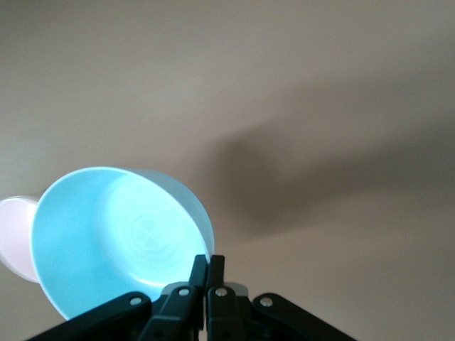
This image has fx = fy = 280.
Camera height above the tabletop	0.282 m
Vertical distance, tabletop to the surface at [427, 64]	0.000 m
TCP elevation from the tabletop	0.150 m
